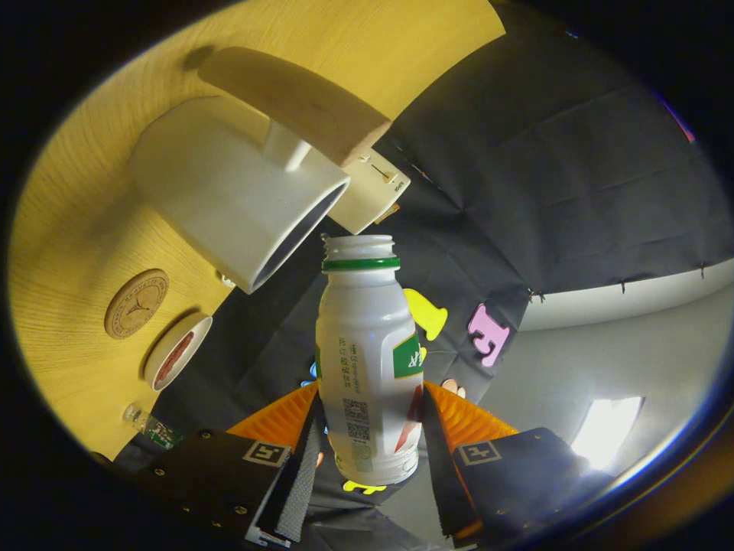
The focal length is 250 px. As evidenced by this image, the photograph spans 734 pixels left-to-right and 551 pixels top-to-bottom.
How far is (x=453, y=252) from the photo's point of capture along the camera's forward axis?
39.15 inches

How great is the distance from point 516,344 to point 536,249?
2.758 feet

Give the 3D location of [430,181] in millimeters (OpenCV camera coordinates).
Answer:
(274, -470, 998)

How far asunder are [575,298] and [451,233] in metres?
0.943

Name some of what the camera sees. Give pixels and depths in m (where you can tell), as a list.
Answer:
- tiny clear bottle (151, 428)
- round wooden coaster (136, 304)
- wooden table (72, 229)
- white plastic bottle (367, 359): 0.097 m
- small cream box (370, 191): 0.506 m
- white stem (297, 153)

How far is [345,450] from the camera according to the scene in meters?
0.105

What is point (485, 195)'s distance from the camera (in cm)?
91.4

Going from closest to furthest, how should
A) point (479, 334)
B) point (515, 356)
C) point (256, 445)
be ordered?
point (256, 445) → point (479, 334) → point (515, 356)

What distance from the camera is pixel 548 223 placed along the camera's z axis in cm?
83.3

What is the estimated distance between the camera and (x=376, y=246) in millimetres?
104

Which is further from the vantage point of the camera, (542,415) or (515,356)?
(515,356)

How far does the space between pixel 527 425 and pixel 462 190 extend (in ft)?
4.786

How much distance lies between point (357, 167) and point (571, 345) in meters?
1.664

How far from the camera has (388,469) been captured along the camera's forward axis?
3.94 inches

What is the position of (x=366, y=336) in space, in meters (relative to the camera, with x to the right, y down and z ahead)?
(0.000, 0.028, 0.098)

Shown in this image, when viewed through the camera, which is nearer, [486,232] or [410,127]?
[410,127]

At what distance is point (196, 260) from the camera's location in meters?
0.258

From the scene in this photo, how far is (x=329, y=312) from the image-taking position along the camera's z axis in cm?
10.6
